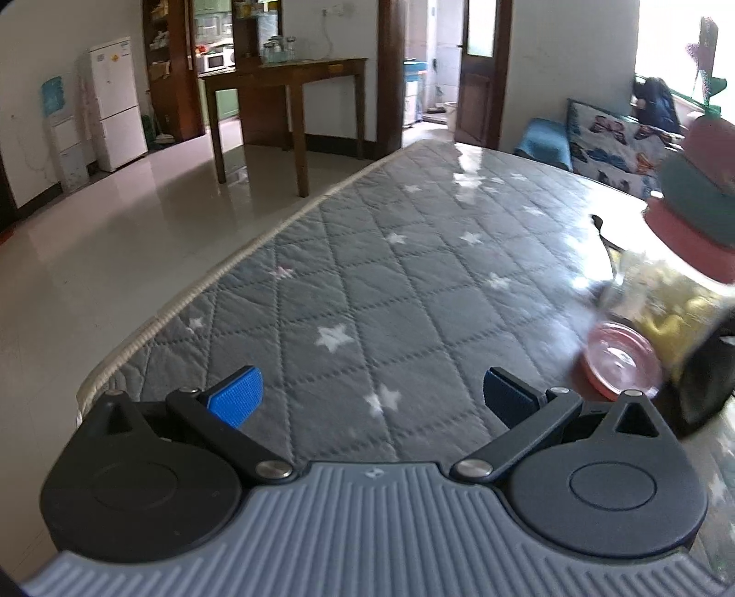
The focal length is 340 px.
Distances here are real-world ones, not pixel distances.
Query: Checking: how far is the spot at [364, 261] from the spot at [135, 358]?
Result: approx. 0.228 meters
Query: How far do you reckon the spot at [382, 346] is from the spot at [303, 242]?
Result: approx. 0.160 meters
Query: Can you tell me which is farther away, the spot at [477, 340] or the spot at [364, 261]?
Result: the spot at [364, 261]
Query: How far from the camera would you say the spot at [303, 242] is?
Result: approx. 0.352 meters
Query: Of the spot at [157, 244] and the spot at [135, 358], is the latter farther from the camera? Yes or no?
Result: no
